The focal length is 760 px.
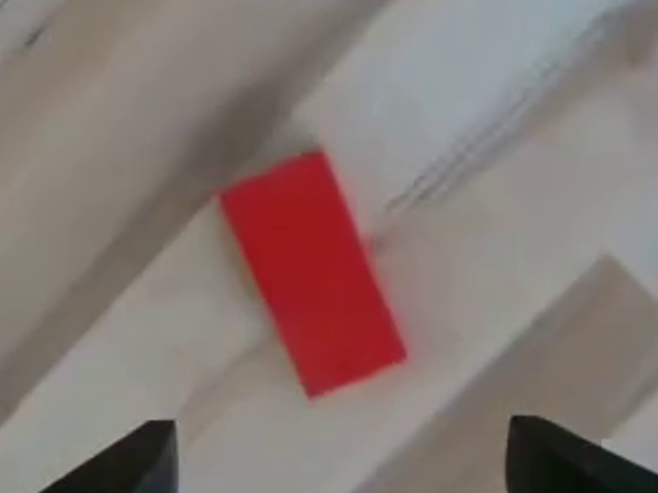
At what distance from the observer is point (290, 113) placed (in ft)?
0.690

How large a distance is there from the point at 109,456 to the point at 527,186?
155mm

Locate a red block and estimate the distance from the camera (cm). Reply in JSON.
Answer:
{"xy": [311, 273], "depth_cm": 20.3}

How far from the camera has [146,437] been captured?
9.6 centimetres

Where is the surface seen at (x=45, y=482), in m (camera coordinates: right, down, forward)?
(-0.084, 0.070, 0.216)

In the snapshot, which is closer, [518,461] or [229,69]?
[518,461]

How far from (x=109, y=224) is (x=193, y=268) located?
27mm

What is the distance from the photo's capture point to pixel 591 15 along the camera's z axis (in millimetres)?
211

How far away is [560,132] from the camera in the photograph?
0.700ft

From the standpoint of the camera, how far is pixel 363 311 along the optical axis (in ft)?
0.671

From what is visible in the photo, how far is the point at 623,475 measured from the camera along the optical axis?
0.280ft

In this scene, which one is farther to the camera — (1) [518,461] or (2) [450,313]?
(2) [450,313]

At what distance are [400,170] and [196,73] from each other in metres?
0.061

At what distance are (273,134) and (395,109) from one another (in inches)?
1.32

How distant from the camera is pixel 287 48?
8.22 inches

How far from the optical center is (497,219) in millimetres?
215

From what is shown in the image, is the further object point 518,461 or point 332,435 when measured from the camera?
point 332,435

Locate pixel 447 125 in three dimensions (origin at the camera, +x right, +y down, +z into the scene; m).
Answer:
(0.032, -0.032, 0.212)
